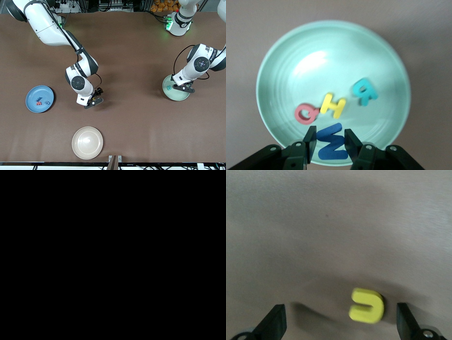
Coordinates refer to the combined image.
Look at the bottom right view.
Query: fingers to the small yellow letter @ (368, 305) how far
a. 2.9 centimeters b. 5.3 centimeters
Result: a
